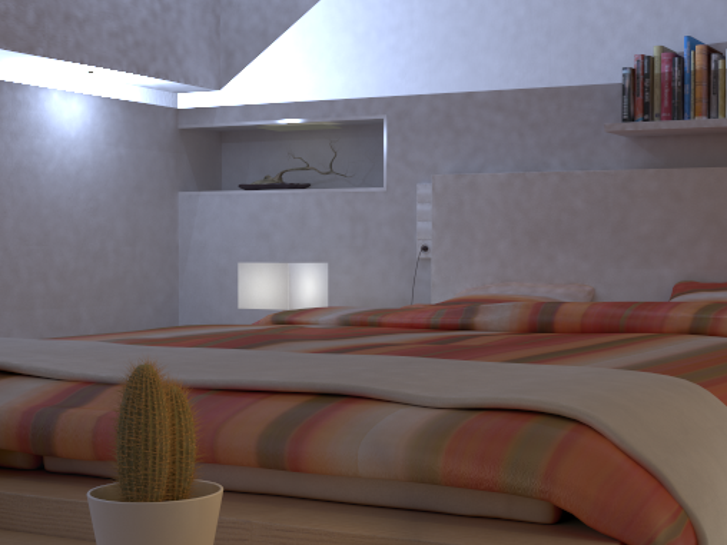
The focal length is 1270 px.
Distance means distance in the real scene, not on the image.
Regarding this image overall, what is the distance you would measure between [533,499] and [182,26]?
13.0ft

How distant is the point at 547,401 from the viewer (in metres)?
1.63

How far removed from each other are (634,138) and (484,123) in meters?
0.60

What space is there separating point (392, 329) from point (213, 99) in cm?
218

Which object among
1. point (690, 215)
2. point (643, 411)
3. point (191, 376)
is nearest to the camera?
point (643, 411)

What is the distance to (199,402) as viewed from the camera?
1856 millimetres

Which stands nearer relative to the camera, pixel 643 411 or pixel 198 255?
pixel 643 411

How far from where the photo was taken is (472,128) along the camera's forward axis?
189 inches

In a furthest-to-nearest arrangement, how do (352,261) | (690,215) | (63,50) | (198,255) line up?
(198,255)
(352,261)
(63,50)
(690,215)

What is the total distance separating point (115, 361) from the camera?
2223mm

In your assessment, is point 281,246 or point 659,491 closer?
point 659,491

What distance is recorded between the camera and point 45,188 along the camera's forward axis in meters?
4.88

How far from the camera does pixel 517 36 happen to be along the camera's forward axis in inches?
185

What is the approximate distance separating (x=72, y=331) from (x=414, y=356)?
2827 mm

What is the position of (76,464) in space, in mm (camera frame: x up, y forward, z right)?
(-286, 1937, -425)

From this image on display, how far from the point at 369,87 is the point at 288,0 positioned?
1.76 ft

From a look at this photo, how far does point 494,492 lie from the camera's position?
1.58 metres

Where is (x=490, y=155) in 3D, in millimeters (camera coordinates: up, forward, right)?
(442, 4772, 478)

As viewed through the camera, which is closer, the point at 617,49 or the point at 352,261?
the point at 617,49

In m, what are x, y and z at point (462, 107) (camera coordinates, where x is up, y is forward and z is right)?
(0.63, 4.83, 0.38)

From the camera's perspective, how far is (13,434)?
193 cm

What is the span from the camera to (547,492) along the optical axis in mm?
1495

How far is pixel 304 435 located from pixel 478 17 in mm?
3354
